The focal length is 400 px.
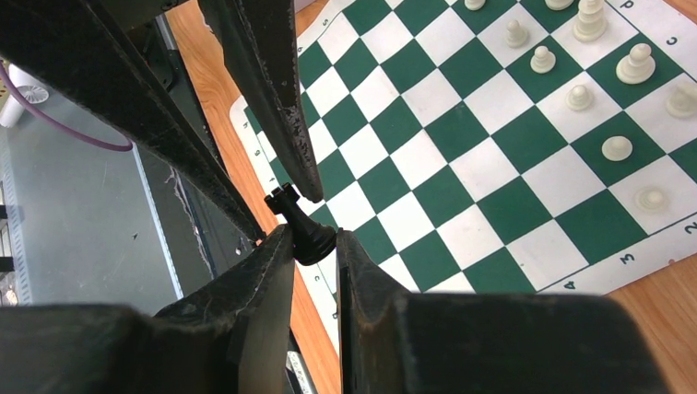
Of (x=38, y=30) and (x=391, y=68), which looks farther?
(x=391, y=68)

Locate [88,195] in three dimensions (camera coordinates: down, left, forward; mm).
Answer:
(-2, 391, 571)

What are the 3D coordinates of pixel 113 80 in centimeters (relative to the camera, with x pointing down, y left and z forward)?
(-2.3, 4.7, 7.7)

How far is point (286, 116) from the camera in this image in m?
0.10

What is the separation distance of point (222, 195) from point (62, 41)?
53 millimetres

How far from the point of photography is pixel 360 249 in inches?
4.54

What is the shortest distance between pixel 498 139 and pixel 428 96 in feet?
0.22

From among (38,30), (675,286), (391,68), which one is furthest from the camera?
(391,68)

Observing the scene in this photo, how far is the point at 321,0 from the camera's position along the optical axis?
39.6 cm

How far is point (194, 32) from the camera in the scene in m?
0.49

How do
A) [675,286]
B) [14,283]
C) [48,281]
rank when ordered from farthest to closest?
[14,283] > [48,281] > [675,286]

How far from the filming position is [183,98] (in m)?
0.49

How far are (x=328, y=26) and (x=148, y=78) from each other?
0.34 m

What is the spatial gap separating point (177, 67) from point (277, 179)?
0.24 m

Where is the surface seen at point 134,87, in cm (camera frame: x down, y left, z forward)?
(-2.3, 4.5, 8.0)

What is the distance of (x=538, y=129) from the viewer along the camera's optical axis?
28.5 cm

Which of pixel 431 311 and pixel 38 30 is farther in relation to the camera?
pixel 38 30

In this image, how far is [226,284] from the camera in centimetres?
8.5

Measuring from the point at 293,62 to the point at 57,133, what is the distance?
2.393 feet

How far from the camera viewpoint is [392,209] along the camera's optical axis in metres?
0.33

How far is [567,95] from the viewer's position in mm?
276

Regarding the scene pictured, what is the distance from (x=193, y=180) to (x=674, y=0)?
0.31 metres

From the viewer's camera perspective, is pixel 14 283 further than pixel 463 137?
Yes
